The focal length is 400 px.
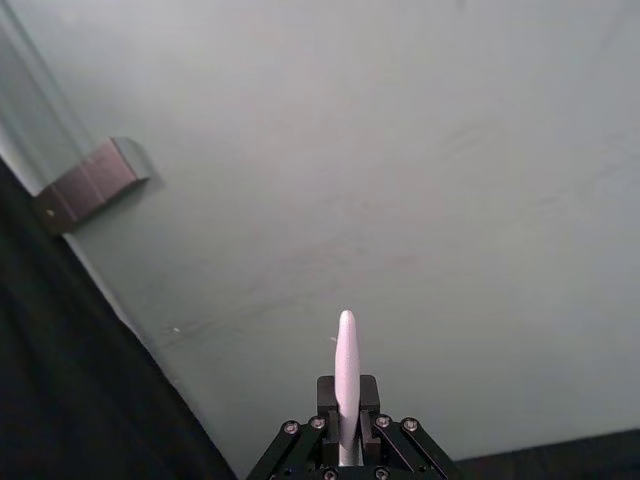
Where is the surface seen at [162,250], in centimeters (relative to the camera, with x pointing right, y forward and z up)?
(-31.3, 78.4, -1.9)

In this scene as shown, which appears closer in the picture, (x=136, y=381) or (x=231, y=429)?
(x=136, y=381)

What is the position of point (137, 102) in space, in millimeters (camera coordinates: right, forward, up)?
(-322, 694, 246)

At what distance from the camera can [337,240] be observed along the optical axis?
68.3 cm

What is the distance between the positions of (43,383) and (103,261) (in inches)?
10.06

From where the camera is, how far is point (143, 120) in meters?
0.703

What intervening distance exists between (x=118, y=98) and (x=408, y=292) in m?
0.620

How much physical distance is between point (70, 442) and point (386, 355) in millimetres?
638

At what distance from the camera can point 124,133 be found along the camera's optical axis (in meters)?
0.720

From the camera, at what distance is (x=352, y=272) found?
0.695 m

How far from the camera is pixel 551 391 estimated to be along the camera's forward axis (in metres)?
0.673

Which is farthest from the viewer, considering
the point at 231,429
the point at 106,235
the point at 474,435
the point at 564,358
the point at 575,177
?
the point at 231,429

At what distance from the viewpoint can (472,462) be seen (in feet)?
1.309

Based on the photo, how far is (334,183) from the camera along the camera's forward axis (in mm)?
652

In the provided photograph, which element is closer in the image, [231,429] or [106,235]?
[106,235]

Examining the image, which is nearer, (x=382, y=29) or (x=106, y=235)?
(x=382, y=29)

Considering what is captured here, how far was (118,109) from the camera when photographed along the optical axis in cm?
70.8

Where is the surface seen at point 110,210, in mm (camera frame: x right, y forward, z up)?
(-417, 782, 61)

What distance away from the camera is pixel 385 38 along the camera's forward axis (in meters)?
0.566

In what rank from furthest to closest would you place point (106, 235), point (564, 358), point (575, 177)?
1. point (106, 235)
2. point (564, 358)
3. point (575, 177)

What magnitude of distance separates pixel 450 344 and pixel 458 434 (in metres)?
0.199

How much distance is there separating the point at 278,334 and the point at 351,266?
213 mm

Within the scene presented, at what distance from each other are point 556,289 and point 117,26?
2.752 feet
